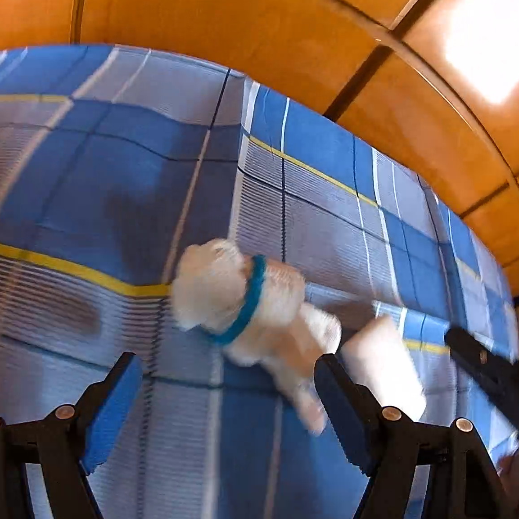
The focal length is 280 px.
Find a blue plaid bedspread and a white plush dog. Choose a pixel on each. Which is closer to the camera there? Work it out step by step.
Blue plaid bedspread: pixel (72, 183), depth ≈ 15.6 cm
White plush dog: pixel (243, 309), depth ≈ 11.4 cm
Compare the depths: 11.4 < 15.6
Closer to the camera: white plush dog
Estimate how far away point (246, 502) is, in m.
0.121
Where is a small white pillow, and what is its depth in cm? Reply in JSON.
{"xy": [383, 363], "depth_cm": 17.3}
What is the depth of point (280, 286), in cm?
12.0
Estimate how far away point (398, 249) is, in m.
0.262
